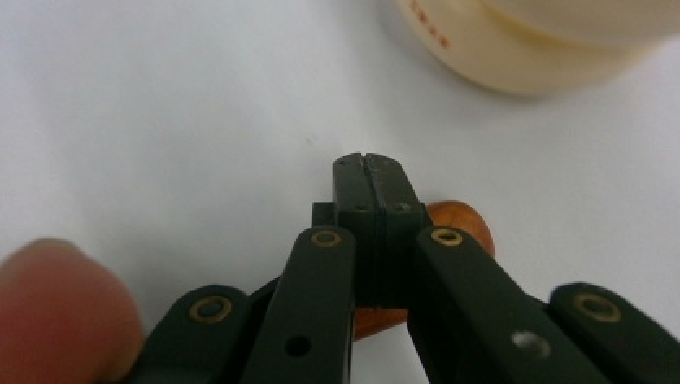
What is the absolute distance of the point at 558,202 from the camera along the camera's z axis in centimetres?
13.0

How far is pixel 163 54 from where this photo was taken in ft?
0.410

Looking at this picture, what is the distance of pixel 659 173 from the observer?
0.134 metres

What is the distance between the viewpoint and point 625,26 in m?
0.085

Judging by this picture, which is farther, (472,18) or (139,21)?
(139,21)

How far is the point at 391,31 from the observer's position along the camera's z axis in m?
0.131

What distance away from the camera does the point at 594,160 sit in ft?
0.435

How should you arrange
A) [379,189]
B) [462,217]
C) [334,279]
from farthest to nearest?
[462,217], [379,189], [334,279]

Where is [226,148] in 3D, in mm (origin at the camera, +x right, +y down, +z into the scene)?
(-39, -15, 124)

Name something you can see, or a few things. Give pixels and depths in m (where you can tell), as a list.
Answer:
- holder [523,46]: 0.102 m
- brush handle [459,220]

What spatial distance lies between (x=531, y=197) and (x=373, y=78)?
72 millimetres

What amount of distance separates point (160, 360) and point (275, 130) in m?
0.088

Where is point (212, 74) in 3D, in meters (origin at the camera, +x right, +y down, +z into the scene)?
(-0.045, -0.042, 0.125)

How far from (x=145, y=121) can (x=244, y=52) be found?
0.042 meters

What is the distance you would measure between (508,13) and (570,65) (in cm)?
3.2

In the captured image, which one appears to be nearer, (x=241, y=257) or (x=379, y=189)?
(x=379, y=189)

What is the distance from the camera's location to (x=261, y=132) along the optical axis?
4.91 inches

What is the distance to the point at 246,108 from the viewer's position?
0.125 m
